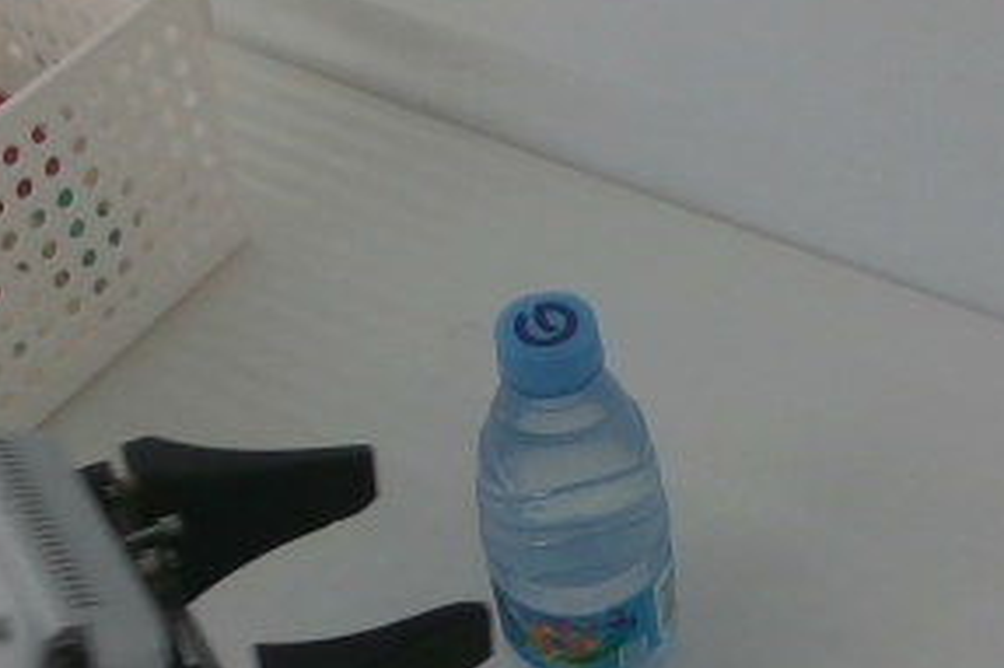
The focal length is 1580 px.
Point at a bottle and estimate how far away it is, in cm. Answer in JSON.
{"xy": [575, 519], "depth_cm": 50.6}
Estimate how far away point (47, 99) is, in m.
0.601
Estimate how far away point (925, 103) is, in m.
0.667
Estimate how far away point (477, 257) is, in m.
0.739
